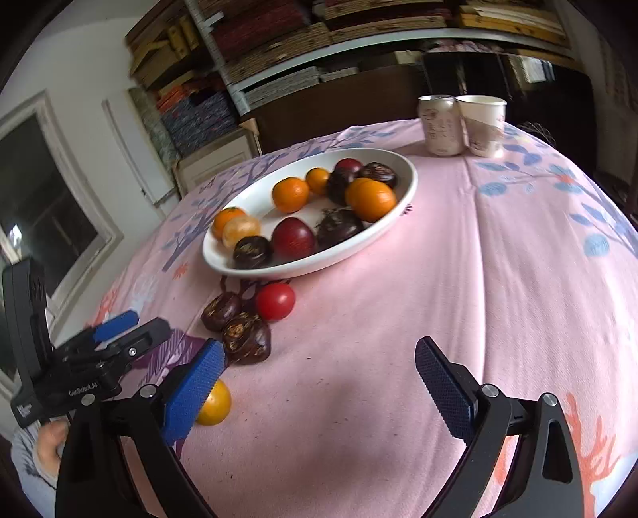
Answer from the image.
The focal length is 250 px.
Does pixel column 138, row 236 or pixel column 354, row 376 sit farther from the camera?
Answer:
pixel column 138, row 236
What is the distance between pixel column 463, row 406 and pixel column 506, row 371, measured point to point? Measure in cm. Number only.
Answer:
7.2
How much farther off is pixel column 210, row 95 than pixel column 506, row 371? Measure in cm. Number only.
Answer:
102.8
Let me know the depth of pixel column 470, row 412. Measure in cm. Number only.
Answer:
5.8
